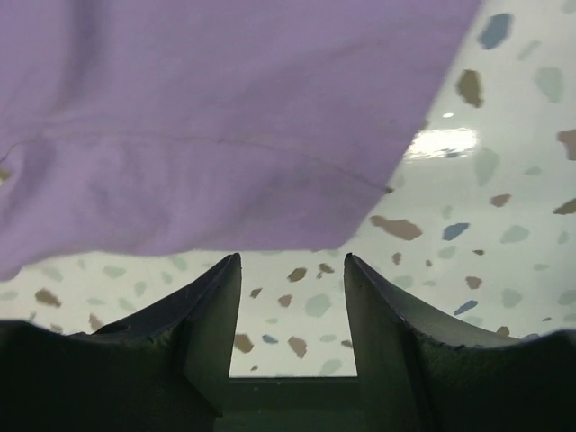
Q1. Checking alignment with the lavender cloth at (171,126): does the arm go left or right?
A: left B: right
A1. A: left

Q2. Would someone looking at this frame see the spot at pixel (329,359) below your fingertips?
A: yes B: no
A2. A: yes

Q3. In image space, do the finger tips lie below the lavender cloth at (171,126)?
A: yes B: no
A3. A: yes

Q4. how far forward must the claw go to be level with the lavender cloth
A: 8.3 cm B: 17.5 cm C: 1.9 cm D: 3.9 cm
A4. A: 8.3 cm

